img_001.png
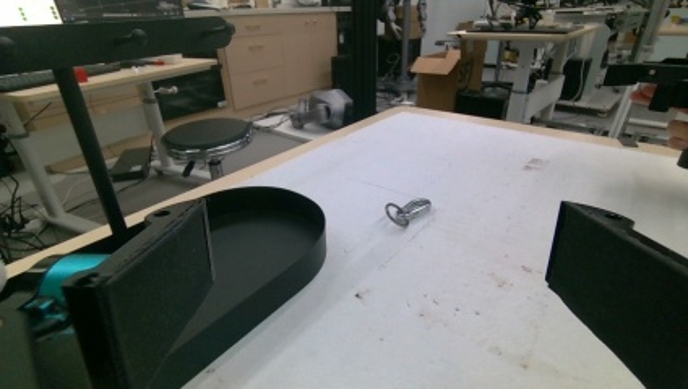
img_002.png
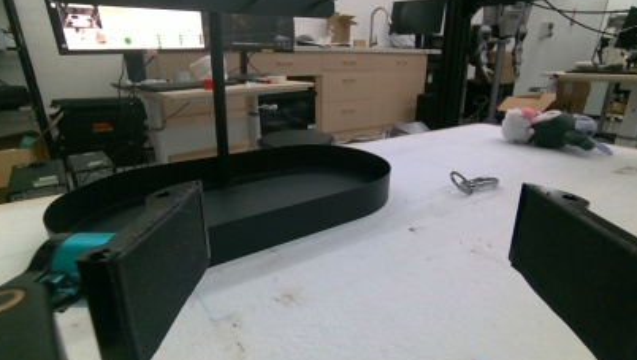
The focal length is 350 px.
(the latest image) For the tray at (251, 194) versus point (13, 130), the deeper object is point (13, 130).
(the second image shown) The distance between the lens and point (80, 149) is 239.1 cm.
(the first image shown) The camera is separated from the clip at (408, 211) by 37.4 cm.
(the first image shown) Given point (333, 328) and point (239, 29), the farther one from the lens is point (239, 29).
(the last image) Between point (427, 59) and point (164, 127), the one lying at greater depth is point (427, 59).
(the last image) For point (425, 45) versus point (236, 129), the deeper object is point (425, 45).
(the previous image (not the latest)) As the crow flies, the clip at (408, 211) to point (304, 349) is 19.0 cm.
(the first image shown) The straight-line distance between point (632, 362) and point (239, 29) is 306.6 cm.
